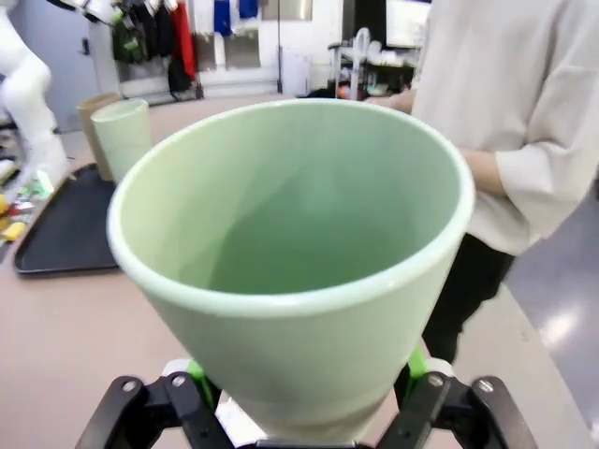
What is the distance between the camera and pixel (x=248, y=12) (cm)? It's 300.0 centimeters away.
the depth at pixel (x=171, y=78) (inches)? It's about 125.6 inches away.
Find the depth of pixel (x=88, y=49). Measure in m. The depth is 2.696 meters.
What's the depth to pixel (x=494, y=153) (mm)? 410 millimeters.
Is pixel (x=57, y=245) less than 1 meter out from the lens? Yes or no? Yes.
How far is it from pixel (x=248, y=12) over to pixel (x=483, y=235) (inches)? Roughly 137.6 inches.
